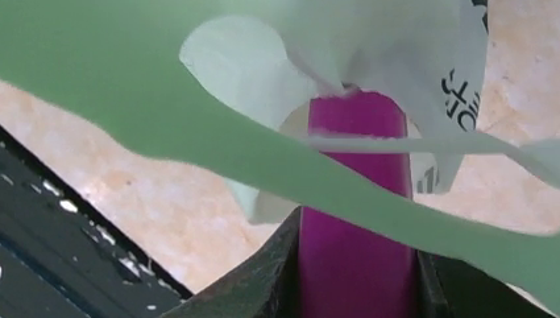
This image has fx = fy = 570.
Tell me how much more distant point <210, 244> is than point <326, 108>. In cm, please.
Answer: about 29.2 centimetres
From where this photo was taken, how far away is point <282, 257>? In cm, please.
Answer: about 10.7 centimetres
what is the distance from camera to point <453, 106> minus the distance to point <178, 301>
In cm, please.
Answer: about -28.8 centimetres
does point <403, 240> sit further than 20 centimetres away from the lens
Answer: no
